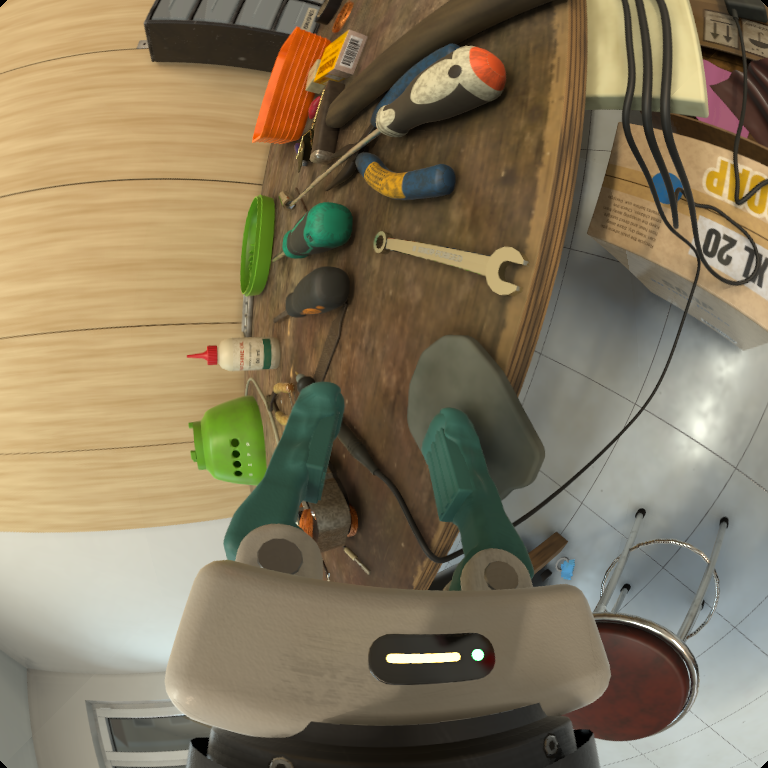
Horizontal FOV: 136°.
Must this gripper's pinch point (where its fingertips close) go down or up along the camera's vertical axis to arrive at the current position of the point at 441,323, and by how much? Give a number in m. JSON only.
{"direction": "up", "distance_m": 0.043}

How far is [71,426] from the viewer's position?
0.512 meters

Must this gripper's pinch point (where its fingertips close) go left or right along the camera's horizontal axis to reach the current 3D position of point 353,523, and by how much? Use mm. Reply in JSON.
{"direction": "left", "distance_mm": 24}

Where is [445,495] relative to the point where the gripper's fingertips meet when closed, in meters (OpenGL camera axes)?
(0.019, -0.020, 0.028)

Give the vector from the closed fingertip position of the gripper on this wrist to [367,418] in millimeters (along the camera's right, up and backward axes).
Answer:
(-11, -9, -94)

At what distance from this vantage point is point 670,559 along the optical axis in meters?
0.474

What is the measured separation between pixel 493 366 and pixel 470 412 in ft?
0.071

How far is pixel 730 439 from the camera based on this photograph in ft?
1.267

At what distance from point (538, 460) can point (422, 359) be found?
0.239ft

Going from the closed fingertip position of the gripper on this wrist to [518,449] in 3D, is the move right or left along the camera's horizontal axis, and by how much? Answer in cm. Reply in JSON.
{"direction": "right", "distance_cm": 4.8}

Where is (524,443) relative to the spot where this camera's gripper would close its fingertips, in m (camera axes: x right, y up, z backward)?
(0.050, -0.007, 0.016)

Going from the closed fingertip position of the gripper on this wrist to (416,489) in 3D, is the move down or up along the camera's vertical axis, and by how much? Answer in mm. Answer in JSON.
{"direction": "down", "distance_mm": 45}

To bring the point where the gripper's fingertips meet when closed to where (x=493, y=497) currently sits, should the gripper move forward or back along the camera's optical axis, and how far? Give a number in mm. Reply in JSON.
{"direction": "back", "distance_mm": 33}

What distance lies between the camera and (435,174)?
0.125 m

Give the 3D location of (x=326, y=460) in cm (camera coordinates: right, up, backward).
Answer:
(-1.6, -2.1, -8.8)

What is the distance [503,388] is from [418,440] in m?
0.059

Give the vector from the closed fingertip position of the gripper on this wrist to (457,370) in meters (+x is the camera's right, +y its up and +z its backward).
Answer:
(0.030, 0.020, -0.012)

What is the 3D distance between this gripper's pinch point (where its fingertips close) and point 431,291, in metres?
0.071

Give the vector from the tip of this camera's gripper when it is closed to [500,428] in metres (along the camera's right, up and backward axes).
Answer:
(0.043, -0.003, 0.006)

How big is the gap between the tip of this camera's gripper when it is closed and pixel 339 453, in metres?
0.149
